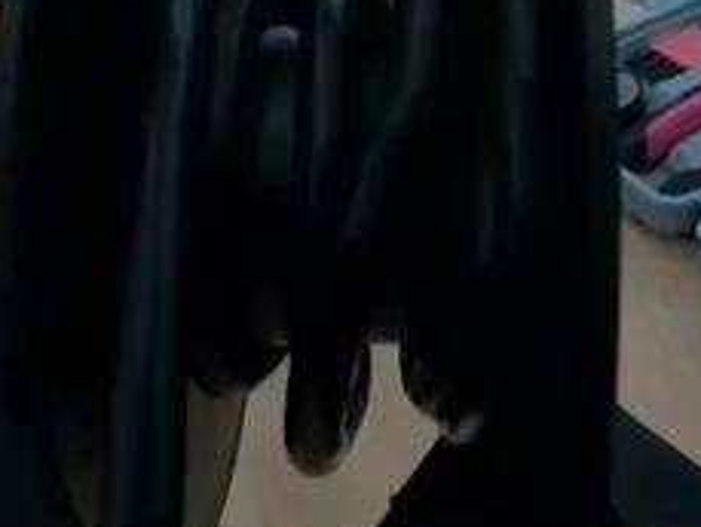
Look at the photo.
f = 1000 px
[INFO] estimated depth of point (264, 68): 9.0 cm
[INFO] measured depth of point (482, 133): 8.3 cm
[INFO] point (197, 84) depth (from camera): 8.7 cm
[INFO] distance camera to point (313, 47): 8.9 cm
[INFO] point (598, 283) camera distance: 7.4 cm
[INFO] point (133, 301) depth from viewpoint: 8.3 cm
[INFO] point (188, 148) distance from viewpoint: 8.5 cm
